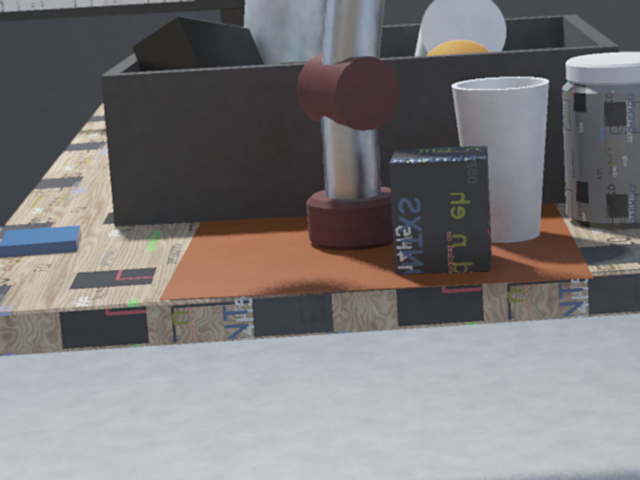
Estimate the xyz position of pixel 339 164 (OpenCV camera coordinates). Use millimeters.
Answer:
(14, -53, 1167)

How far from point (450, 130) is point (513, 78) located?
0.338 ft

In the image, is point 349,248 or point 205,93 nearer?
point 349,248

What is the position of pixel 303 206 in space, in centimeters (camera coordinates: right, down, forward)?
(-1.3, -2.6, 129.7)

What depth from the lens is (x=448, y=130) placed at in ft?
4.20

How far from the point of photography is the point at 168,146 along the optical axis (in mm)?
1292

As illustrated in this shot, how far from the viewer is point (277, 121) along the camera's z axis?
1284 mm

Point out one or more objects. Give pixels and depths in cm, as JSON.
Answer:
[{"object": "cup", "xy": [508, 147], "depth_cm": 114.1}]

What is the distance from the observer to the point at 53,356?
3982 mm

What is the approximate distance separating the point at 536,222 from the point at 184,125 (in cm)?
29.5

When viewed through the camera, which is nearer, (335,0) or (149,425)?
(335,0)

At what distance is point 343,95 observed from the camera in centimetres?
114.1

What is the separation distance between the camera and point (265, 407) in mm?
3489

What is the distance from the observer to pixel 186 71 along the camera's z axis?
1278mm

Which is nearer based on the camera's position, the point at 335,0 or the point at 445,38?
the point at 335,0

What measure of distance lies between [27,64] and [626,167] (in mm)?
4390

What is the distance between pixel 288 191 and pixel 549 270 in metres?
0.29

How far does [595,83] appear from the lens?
3.820 ft
